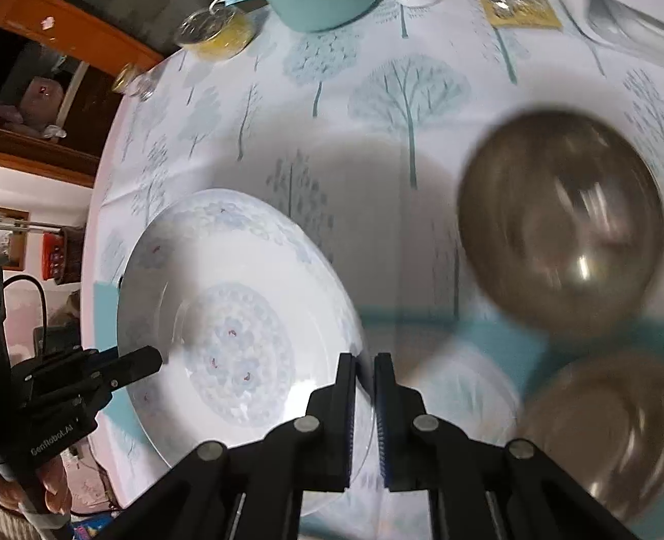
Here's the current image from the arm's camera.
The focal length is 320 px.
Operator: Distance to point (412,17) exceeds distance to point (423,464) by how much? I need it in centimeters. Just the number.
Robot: 15.4
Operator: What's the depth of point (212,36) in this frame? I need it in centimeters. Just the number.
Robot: 27.6
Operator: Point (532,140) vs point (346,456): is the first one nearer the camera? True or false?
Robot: false
